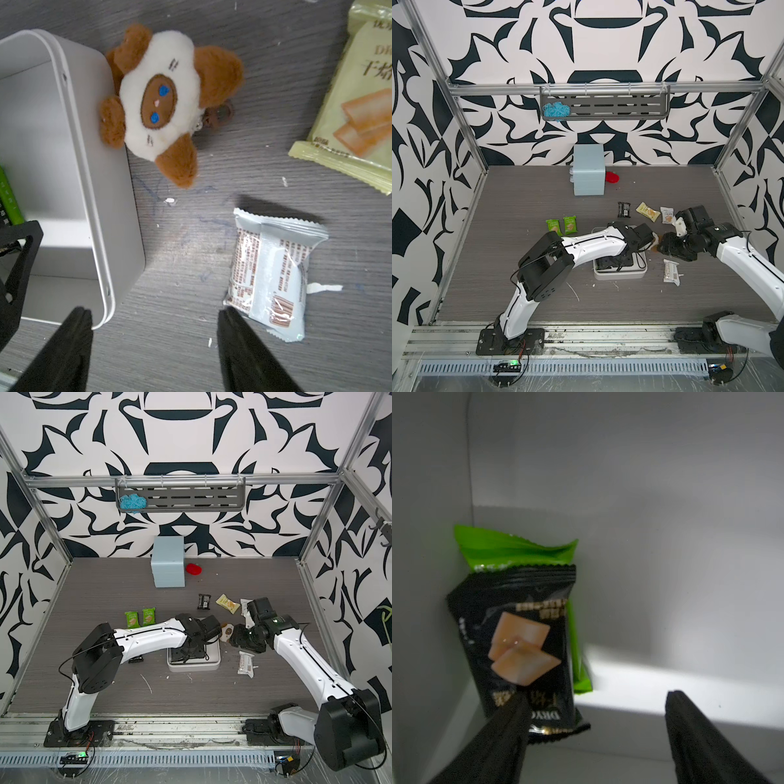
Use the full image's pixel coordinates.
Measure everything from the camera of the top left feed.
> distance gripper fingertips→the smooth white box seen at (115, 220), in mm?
Something like 88 mm.
